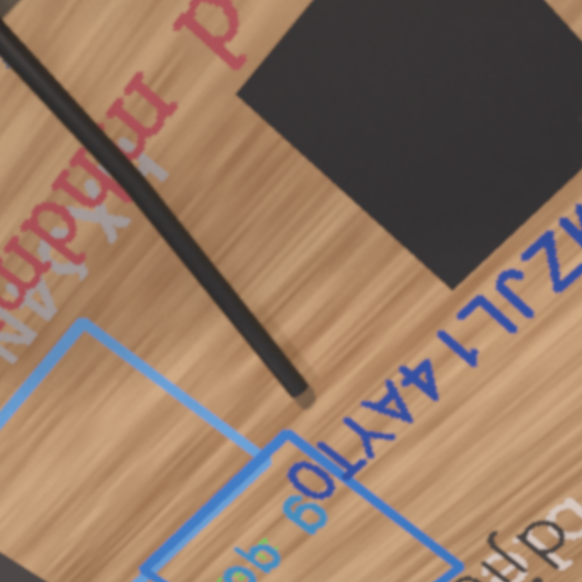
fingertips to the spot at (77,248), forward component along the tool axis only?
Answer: 10.4 centimeters
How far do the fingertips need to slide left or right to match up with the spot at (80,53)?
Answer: Left by 6.5 centimeters
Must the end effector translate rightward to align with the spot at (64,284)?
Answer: No
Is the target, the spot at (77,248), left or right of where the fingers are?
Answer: Left
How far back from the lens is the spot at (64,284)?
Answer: 17.9 centimeters
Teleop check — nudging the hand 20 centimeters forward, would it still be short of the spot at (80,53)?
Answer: No
